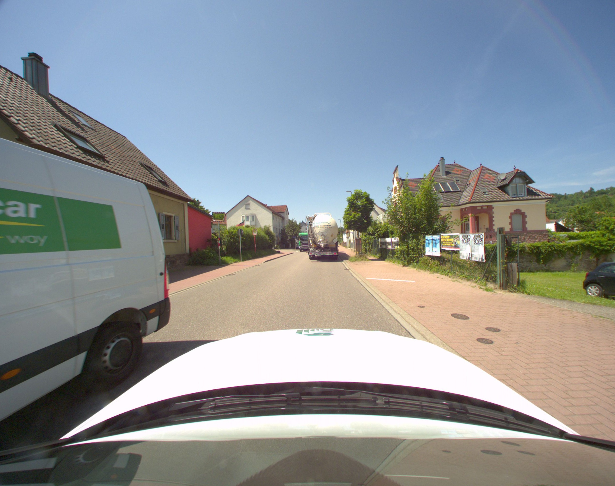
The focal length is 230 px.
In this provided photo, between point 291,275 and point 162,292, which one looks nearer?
point 162,292

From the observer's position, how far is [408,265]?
1218 cm

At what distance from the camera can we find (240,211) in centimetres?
5166

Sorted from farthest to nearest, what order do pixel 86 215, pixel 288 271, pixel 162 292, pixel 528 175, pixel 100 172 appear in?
pixel 528 175, pixel 288 271, pixel 162 292, pixel 100 172, pixel 86 215

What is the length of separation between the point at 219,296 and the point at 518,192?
116ft

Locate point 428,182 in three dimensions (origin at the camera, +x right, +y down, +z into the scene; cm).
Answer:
(624, -311, 1233)

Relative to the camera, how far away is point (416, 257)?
11654 millimetres

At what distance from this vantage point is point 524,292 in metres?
6.11

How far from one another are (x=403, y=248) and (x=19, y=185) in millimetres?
12204

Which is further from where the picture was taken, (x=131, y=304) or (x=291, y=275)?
(x=291, y=275)

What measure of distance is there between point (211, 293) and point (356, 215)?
11.3m

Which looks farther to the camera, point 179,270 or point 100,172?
point 179,270

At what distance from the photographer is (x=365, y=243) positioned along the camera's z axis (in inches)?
895

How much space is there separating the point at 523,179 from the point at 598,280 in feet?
81.2

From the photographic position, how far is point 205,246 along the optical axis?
19855 mm

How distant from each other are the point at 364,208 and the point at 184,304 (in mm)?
14061

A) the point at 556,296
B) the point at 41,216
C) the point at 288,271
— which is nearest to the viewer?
the point at 41,216

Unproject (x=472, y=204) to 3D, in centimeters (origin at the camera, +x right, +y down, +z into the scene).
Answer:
(1954, -450, 2799)

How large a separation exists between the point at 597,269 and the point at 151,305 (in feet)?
49.3

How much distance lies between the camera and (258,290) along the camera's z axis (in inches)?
297

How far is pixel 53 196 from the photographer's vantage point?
2.11m

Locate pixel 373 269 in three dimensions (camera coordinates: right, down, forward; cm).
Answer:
(329, 145, 1228)

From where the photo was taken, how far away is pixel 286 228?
5259 centimetres
